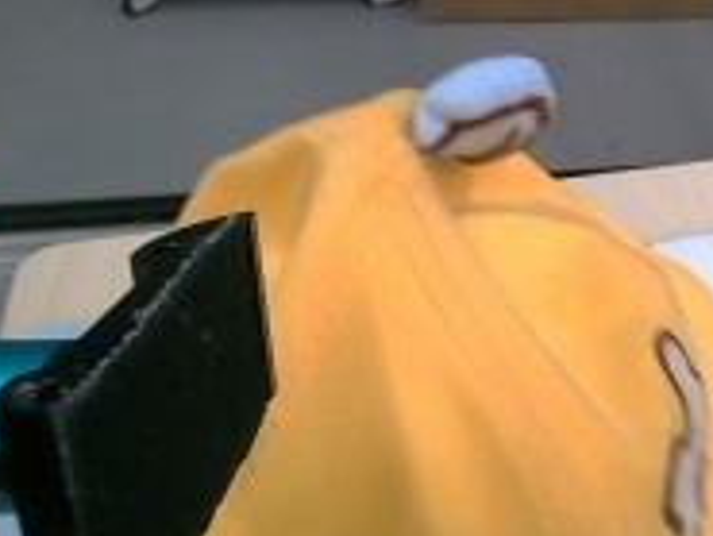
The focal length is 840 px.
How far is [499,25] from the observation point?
188.4 centimetres

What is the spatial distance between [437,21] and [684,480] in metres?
1.86

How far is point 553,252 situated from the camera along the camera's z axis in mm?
175

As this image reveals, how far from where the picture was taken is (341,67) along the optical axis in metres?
1.81

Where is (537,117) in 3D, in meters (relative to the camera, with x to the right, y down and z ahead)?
(0.041, -0.034, 0.187)

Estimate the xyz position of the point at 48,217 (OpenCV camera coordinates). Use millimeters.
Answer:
(-503, -88, 1520)

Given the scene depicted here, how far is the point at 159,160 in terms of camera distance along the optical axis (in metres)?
1.65

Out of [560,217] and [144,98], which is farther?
[144,98]

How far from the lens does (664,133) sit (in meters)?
1.59

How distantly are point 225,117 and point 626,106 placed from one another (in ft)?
2.66

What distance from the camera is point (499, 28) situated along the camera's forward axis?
1.87 metres

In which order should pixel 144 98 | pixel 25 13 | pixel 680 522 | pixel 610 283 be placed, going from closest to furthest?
pixel 680 522
pixel 610 283
pixel 144 98
pixel 25 13

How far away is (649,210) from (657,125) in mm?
1154

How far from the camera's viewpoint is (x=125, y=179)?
1617mm

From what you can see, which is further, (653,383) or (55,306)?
(55,306)

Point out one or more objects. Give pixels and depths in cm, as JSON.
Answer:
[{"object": "small light blue ear-like nub", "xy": [483, 106], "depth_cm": 17.9}]

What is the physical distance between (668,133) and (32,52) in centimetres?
136.4

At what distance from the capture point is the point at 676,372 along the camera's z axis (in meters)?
0.16
